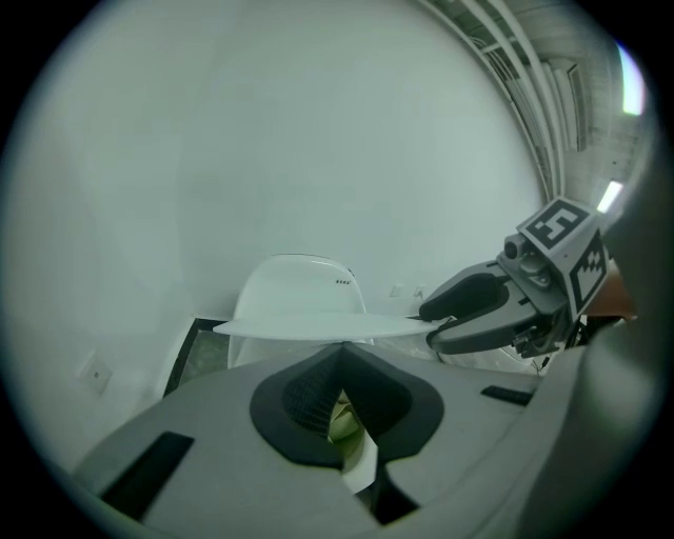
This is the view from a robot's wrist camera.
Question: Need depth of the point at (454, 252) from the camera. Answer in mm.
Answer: 998 mm

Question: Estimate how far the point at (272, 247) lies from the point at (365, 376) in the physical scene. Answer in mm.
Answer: 652 mm

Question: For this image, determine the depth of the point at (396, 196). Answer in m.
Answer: 0.704 m

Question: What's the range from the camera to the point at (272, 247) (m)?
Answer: 0.642 m

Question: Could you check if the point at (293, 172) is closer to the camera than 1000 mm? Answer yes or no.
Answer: yes

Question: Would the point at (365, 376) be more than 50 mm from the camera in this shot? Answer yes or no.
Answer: yes

